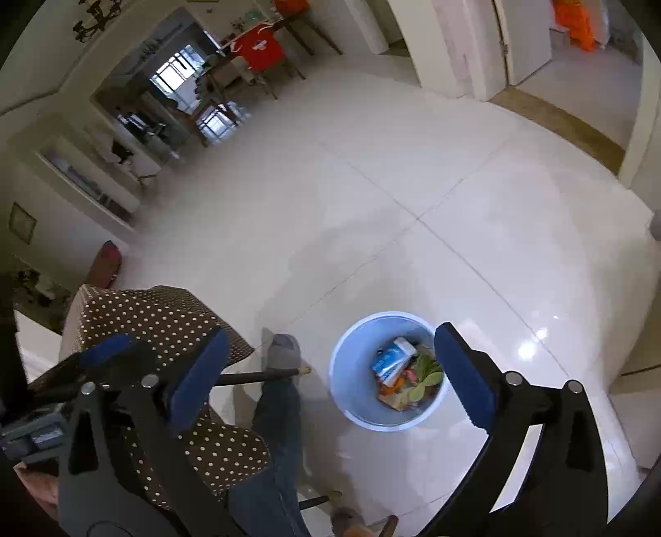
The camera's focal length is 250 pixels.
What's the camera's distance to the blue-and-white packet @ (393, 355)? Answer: 63.6 centimeters
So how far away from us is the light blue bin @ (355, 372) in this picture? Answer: 65.8 centimeters
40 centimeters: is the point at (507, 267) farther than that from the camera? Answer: yes
